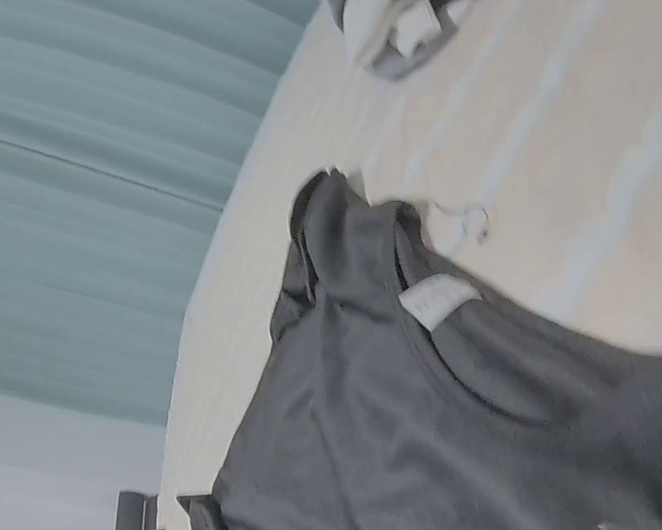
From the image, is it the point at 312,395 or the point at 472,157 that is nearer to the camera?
the point at 472,157

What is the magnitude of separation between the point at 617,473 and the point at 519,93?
0.188 meters

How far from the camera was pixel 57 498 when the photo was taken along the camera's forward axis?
195.6 cm

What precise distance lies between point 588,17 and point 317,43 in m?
0.786

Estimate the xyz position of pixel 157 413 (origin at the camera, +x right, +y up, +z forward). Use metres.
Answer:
(-1.127, -0.907, 2.488)

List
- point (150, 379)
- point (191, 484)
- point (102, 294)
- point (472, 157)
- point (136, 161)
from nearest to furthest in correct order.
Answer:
point (472, 157) < point (191, 484) < point (136, 161) < point (102, 294) < point (150, 379)

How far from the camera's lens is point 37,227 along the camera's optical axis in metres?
1.672

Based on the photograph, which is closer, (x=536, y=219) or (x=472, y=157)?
(x=536, y=219)

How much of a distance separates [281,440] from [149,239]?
1.670 meters

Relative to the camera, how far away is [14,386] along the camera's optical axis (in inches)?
83.18

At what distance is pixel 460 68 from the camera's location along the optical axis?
268 millimetres

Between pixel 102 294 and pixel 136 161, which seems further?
pixel 102 294

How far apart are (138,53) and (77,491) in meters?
2.246

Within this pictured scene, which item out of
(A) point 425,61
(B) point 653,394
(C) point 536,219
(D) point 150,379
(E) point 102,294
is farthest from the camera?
(D) point 150,379

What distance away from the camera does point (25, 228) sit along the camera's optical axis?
1664mm

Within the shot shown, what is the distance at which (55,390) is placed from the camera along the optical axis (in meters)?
2.198

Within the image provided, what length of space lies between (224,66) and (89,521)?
2.403m

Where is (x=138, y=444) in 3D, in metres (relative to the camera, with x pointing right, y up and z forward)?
(-1.251, -1.085, 2.402)

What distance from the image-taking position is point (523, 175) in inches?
7.18

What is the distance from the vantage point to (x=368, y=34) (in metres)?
0.313

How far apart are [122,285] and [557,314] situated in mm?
2079

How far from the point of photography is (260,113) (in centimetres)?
157.7

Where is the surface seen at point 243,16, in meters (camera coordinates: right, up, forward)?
(-0.320, 0.865, 1.374)
